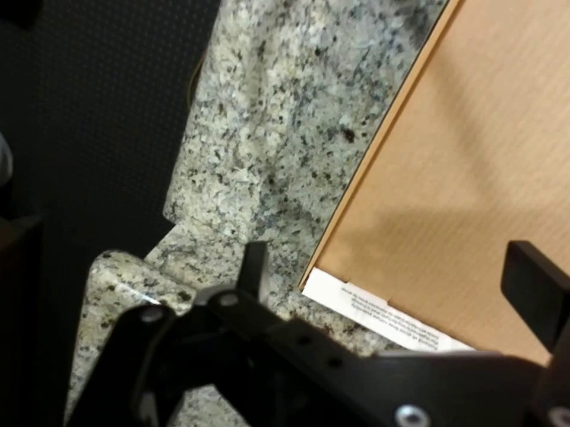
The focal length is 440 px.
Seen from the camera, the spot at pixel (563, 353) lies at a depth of 85 mm.
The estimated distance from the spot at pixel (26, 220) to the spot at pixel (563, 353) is 2098 mm.
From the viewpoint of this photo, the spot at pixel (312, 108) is 348 mm away.
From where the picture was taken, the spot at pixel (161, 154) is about 1486 mm away.
